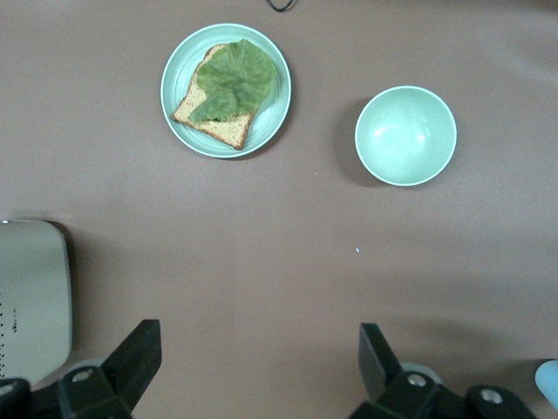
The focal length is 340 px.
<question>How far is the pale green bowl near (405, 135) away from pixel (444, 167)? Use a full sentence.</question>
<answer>In the real scene, the pale green bowl near (405, 135) and pixel (444, 167) are separated by 3.0 in, point to point.</answer>
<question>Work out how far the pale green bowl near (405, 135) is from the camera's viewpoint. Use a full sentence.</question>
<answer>The pale green bowl near (405, 135) lies at roughly 19.6 in from the camera.</answer>
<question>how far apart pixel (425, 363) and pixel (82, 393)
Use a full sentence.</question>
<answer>A string stretched from pixel (425, 363) to pixel (82, 393) would measure 21.3 in.</answer>
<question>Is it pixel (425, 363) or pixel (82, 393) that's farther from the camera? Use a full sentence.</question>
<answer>Depth comparison of pixel (425, 363) and pixel (82, 393): the farther is pixel (425, 363).</answer>
